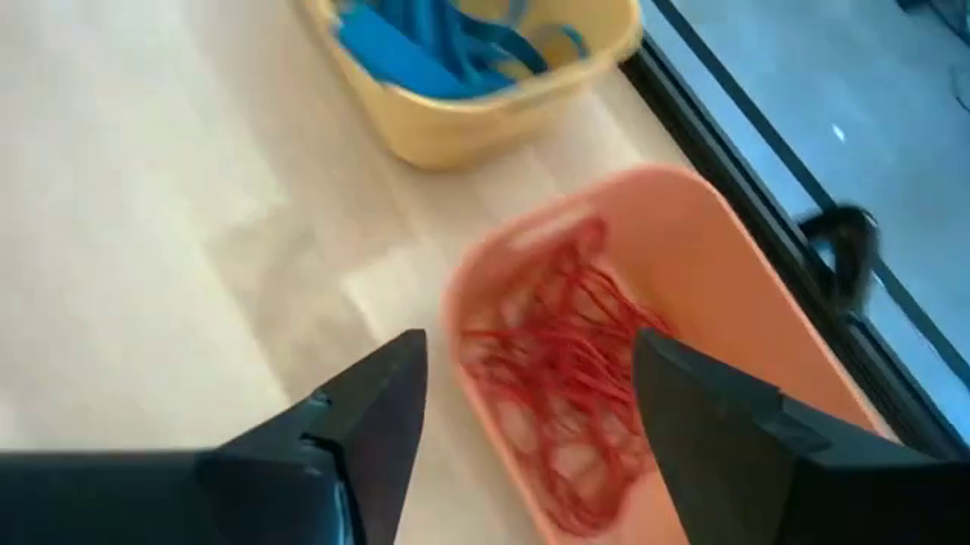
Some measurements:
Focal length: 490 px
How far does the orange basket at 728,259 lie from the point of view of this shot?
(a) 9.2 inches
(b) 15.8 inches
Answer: (a)
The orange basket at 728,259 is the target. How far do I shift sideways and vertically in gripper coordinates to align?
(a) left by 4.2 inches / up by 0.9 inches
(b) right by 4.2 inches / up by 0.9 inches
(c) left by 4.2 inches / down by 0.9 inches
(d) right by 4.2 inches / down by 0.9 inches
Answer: (d)
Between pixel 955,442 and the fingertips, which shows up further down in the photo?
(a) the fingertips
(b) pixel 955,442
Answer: (b)
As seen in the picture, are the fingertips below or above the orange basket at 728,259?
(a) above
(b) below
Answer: (b)
